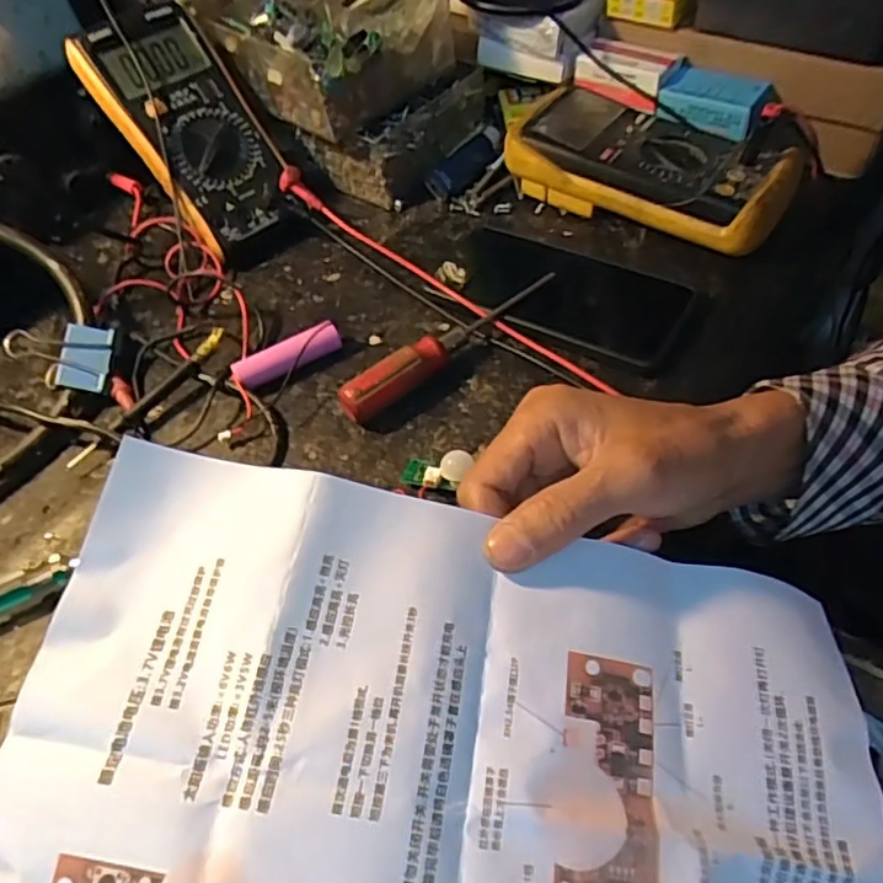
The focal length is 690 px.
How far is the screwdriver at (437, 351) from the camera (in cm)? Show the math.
Opposite edges: (344, 413), (554, 272)
Physical span across the line of sight ~ 14.8 cm
Span in the image = sqrt((554 - 344)**2 + (413 - 272)**2) = 253 px
Distance from the camera = focal length * physical span / span in the image = 690 * 14.8 / 253 = 40.4 cm
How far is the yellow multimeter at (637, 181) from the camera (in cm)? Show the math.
Opposite edges: (506, 133), (789, 207)
Physical span across the line of sight ~ 20.3 cm
Span in the image = sqrt((789 - 506)**2 + (207 - 133)**2) = 293 px
Distance from the camera = focal length * physical span / span in the image = 690 * 20.3 / 293 = 47.8 cm
